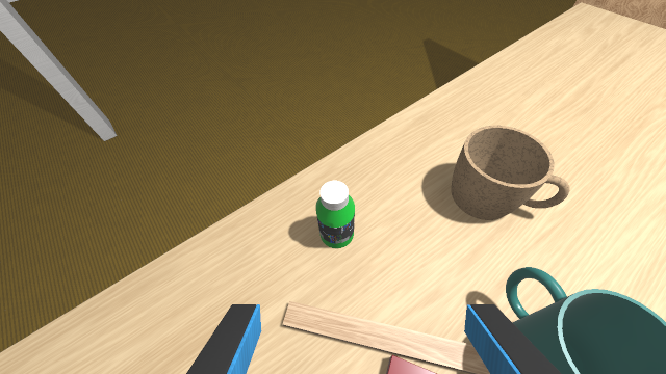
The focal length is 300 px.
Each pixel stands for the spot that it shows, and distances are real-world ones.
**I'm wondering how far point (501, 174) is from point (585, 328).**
20.5 cm.

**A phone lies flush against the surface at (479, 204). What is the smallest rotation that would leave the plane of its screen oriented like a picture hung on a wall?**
6°.

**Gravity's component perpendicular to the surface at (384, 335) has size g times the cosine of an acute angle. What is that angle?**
0°.

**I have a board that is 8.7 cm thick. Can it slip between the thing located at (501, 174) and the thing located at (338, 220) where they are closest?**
Yep.

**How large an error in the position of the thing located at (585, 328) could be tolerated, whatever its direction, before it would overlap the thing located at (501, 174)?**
8.3 cm.

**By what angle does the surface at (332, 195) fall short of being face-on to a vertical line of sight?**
0°.

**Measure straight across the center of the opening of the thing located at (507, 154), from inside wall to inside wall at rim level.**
8.8 cm.

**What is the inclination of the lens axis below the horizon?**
54°.

